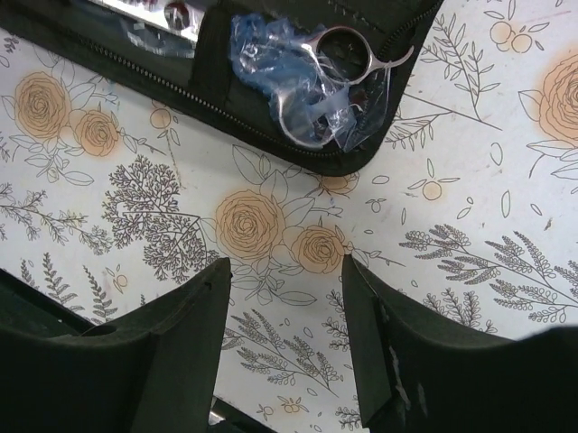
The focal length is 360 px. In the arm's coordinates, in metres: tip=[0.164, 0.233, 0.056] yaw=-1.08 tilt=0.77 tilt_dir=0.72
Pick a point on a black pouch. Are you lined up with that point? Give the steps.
Black pouch: pixel (107, 54)
Where the gripper would land if it went straight down: (304, 245)
Error right in the image ≈ -0.108 m
Error up in the image ≈ 0.102 m
Image right, in the arm's axes = (cos(yaw), sin(yaw)) = (cos(-1.08), sin(-1.08)) = (0.471, -0.882)
Image up, in the arm's axes = (-sin(yaw), cos(yaw)) = (0.882, 0.471)
Move = error right * image right + error up * image up = -0.108 * (0.471, -0.882) + 0.102 * (0.882, 0.471) = (0.039, 0.143) m
Target = tip + move = (0.164, 0.233) + (0.039, 0.143) = (0.203, 0.376) m
Distance to move = sqrt(0.039^2 + 0.143^2) = 0.148 m
Lined up (within 0.02 m)? 0.148 >= 0.02, so no
